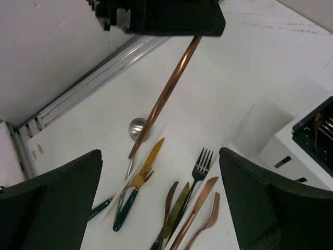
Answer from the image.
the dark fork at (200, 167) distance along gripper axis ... 10.8 cm
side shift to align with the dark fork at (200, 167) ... right: 6.8 cm
